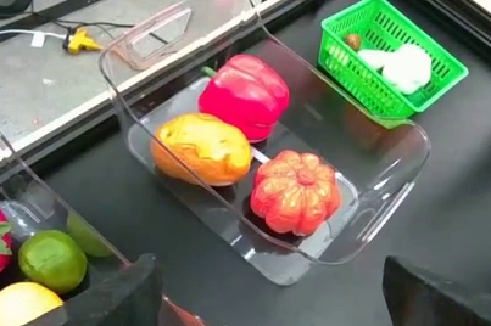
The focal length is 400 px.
If detections are sorted by top-left-origin y in ascending order, which comes first, the small orange pumpkin near (x=296, y=192) or the red pepper near (x=245, y=95)?
the red pepper
Suppose the small orange pumpkin near (x=296, y=192) and the yellow-orange fruit near (x=201, y=150) swapped spots. In the image, which side of the yellow-orange fruit near (x=201, y=150) would the small orange pumpkin near (x=296, y=192) then be on: left or right?
left
Counting the small orange pumpkin near (x=296, y=192) and the yellow-orange fruit near (x=201, y=150), how many lie further right in the image than the yellow-orange fruit near (x=201, y=150): none or one?
one
In OpenGL-style texture coordinates with v = 0 at the bottom of the image, which has the greater v, the yellow-orange fruit near (x=201, y=150) or the red pepper near (x=245, y=95)?
the red pepper
